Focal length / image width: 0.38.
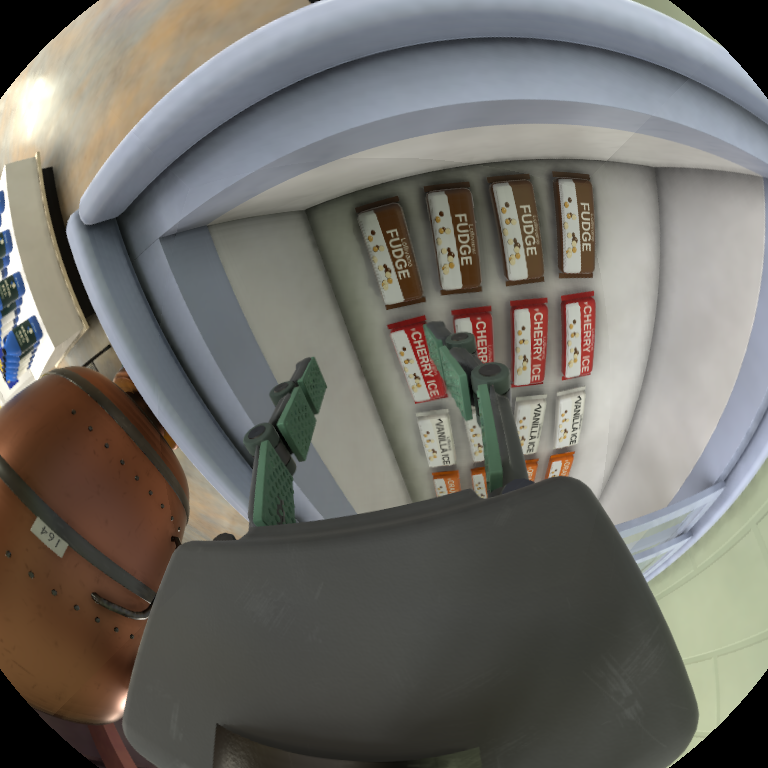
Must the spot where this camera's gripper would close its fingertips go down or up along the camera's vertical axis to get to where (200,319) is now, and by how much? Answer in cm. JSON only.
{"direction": "up", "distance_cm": 3.8}

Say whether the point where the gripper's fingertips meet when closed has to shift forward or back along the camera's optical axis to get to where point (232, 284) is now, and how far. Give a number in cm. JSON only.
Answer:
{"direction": "forward", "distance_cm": 4.0}

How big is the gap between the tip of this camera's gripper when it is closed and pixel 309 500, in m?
0.182

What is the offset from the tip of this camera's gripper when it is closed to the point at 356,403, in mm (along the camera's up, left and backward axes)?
(-39, 37, -282)

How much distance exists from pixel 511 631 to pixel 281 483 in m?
0.098

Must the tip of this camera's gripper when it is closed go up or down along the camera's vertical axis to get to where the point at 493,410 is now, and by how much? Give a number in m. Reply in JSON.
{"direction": "down", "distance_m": 0.017}

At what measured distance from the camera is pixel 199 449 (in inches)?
7.71

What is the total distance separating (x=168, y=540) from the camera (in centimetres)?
29.0

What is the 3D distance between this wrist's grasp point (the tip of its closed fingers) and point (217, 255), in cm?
16.3

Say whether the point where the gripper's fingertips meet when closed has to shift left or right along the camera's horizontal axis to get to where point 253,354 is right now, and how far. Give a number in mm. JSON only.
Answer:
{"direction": "left", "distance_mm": 106}

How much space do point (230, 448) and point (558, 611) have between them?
26.1cm

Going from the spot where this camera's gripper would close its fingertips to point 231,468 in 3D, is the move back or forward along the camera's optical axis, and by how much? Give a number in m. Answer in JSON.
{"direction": "forward", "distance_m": 0.054}

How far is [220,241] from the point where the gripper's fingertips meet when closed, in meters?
0.174

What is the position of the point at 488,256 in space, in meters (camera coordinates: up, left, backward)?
(0.179, -0.147, -0.360)

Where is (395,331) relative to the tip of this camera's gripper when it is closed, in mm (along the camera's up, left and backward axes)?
(70, -23, -254)

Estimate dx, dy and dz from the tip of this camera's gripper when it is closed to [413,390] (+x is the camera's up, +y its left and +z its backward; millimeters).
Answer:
(-19, -55, -308)

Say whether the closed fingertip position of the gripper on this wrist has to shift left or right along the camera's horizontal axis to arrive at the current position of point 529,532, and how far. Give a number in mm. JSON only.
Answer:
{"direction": "right", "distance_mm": 28}

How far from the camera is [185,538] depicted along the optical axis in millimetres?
3218

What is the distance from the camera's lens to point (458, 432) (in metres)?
0.554

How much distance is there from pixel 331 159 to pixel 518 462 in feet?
0.632
